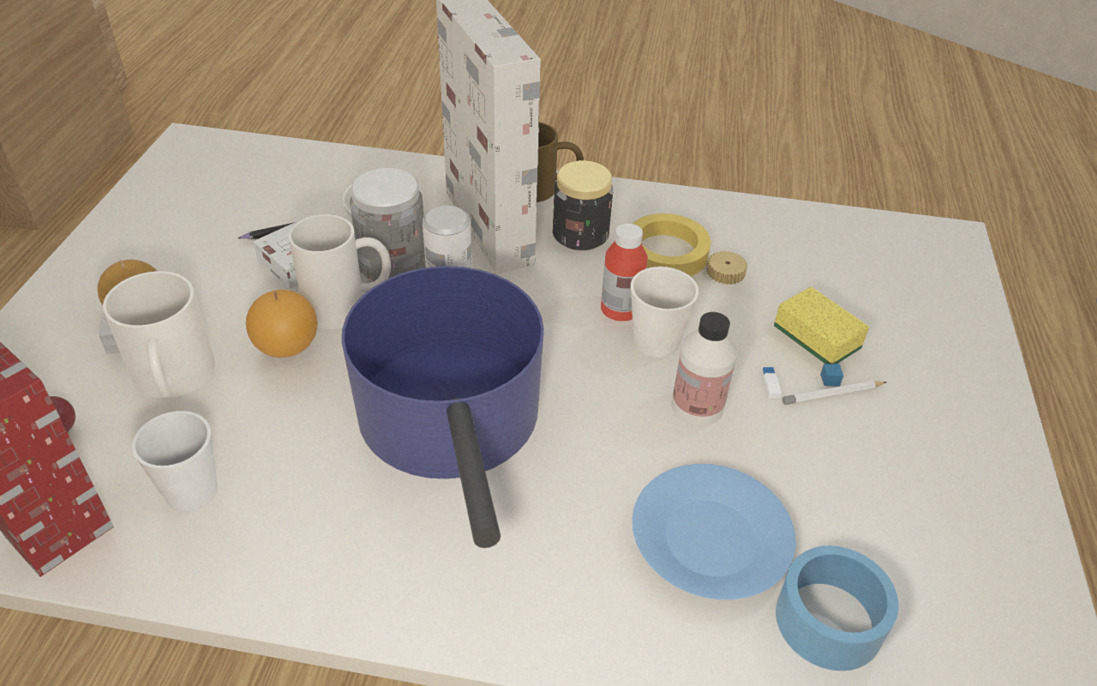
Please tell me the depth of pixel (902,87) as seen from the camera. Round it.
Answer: 301 cm.
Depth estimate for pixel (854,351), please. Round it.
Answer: 108 cm.
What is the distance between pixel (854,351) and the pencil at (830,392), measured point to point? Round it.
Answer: 8 cm.
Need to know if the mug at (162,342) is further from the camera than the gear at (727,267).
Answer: No.
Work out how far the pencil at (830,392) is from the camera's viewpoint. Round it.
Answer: 102 cm.
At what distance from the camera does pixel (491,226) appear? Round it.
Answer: 113 cm.
